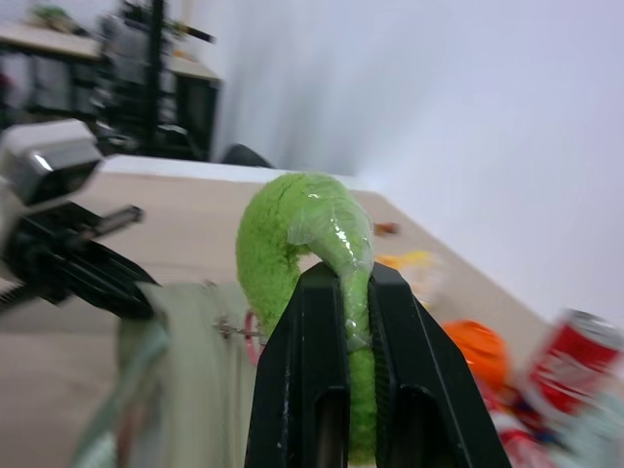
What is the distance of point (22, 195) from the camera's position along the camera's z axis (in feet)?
0.687

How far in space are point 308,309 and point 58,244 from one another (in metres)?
0.220

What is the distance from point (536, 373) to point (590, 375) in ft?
0.140

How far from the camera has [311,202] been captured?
3.88 inches

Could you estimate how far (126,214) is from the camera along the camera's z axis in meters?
0.271

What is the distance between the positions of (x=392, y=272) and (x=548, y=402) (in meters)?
0.372

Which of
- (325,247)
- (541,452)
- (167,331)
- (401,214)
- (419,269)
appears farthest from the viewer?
(401,214)

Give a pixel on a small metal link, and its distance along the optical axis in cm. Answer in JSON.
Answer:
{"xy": [230, 330], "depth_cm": 22.1}

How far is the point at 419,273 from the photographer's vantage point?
1.634 ft

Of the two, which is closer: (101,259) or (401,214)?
(101,259)

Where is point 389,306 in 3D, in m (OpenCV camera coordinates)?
(0.015, 0.013, 0.071)

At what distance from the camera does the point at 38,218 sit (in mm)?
230

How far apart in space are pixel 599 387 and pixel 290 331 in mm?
400

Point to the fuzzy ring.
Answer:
(292, 228)

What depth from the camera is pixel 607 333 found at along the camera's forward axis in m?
0.335

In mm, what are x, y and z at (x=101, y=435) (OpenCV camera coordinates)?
(-117, 115, 216)

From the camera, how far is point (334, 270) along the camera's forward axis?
8.6 centimetres

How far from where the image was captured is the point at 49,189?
8.40 inches

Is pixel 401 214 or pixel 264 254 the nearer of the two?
pixel 264 254
